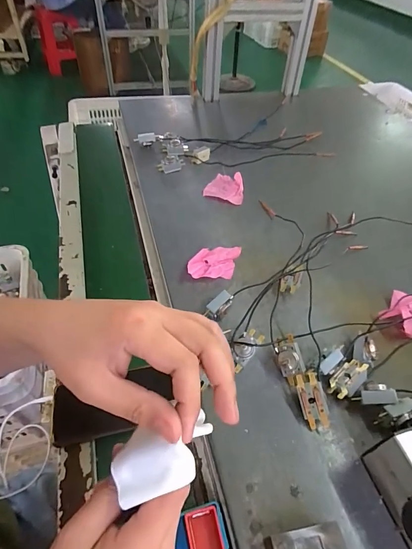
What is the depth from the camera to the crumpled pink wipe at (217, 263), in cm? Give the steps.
Edge pixels: (186, 265), (235, 265)
Physical size across the line of sight ≈ 7.8 cm
Size in the image = 235 - 186 = 49 px
Focal length ≈ 340 px
Depth = focal length × physical size / size in the image = 340 × 7.8 / 49 = 54.1 cm
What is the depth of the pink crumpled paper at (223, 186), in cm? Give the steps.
Edge pixels: (203, 189), (243, 189)
Physical size across the line of sight ≈ 8.2 cm
Size in the image = 243 - 203 = 40 px
Depth = focal length × physical size / size in the image = 340 × 8.2 / 40 = 69.7 cm
